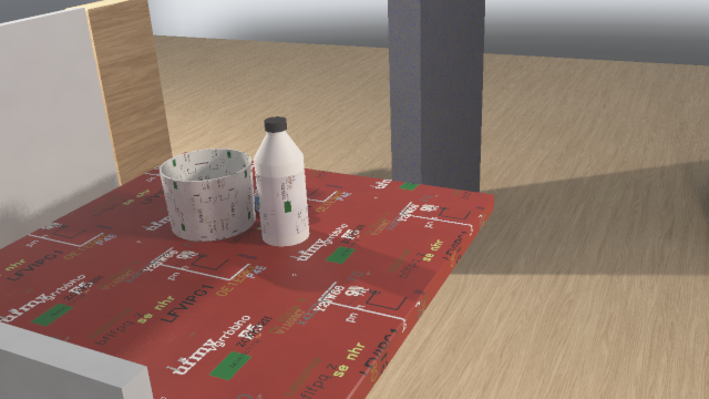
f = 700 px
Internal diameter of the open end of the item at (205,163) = 12.8 centimeters
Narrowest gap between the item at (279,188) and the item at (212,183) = 2.6 centimeters
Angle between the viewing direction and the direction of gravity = 66°
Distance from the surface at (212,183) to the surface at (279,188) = 9.9 centimeters
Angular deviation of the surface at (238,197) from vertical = 2°
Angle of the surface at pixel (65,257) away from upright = 90°
